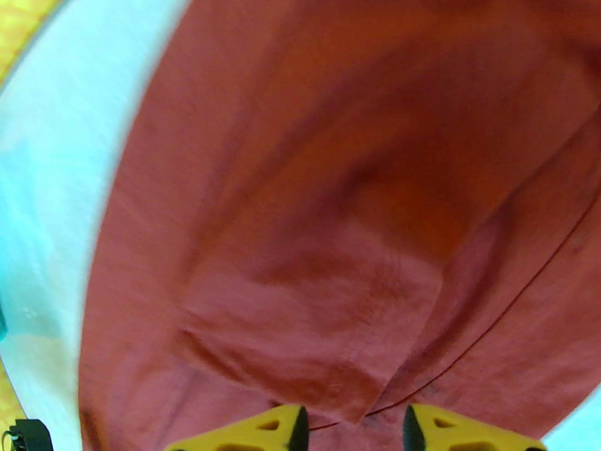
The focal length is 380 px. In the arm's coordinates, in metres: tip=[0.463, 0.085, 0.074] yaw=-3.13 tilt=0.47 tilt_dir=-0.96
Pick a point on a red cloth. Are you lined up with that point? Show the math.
Red cloth: pixel (405, 173)
Going straight down, the gripper lands at: (395, 320)
Gap right in the image ≈ 0.004 m
Gap up in the image ≈ 0.062 m
Image right, in the arm's axes = (cos(yaw), sin(yaw)) = (cos(-3.13), sin(-3.13)) = (-1.000, -0.012)
Image up, in the arm's axes = (-sin(yaw), cos(yaw)) = (0.012, -1.000)
Move = gap right · image right + gap up · image up = 0.004 · (-1.000, -0.012) + 0.062 · (0.012, -1.000) = (-0.003, -0.062) m
Goal = tip + move = (0.463, 0.085) + (-0.003, -0.062) = (0.460, 0.023) m
Length of the move = √((-0.003)² + (-0.062)²) = 0.062 m
Lined up (within 0.02 m)? 0.062 ≥ 0.02, so no
